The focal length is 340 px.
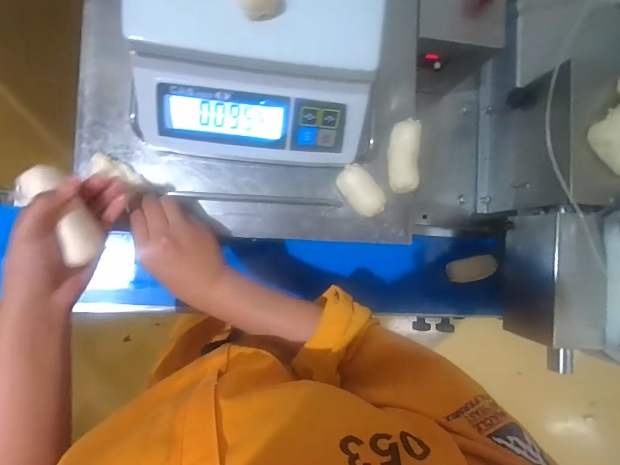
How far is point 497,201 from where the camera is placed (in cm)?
68.6

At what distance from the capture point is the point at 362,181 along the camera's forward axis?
0.423 metres

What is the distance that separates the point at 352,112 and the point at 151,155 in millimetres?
223

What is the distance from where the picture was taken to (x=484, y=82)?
698 millimetres

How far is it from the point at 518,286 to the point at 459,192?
0.775 feet

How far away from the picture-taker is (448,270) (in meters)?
0.666

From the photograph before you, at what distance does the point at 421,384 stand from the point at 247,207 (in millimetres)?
273

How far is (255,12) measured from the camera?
0.294 metres

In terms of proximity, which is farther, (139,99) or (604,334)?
(604,334)

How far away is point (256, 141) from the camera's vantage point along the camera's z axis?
0.397 m

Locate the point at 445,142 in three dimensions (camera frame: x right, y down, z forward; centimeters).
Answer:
(29.7, -19.8, 75.8)

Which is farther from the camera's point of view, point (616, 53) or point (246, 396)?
point (616, 53)

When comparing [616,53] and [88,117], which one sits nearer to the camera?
[88,117]

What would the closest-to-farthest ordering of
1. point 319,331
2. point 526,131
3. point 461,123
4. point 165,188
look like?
point 319,331, point 165,188, point 526,131, point 461,123

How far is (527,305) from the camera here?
21.87 inches

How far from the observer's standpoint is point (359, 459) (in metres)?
0.197

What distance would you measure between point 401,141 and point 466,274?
33.8 centimetres

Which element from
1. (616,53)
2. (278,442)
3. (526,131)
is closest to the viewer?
(278,442)

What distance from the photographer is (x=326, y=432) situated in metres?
0.211

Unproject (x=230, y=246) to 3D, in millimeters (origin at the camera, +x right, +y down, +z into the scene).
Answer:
(-136, 24, 588)

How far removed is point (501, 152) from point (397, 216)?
1.187 feet

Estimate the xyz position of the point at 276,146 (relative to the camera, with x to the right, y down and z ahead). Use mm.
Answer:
(-39, -100, 401)
